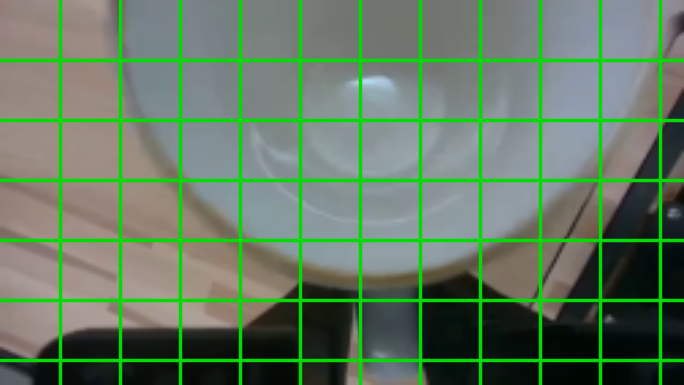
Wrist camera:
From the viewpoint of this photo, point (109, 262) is 37.0 cm away.
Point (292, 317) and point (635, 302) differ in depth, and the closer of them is point (292, 317).
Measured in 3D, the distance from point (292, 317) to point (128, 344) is 3.0 cm.
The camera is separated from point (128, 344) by 3.5 cm.
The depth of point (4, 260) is 37.9 cm.
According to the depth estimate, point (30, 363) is 39.9 cm from the camera.
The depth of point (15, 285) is 38.3 cm.
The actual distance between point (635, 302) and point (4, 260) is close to 63.5 cm.
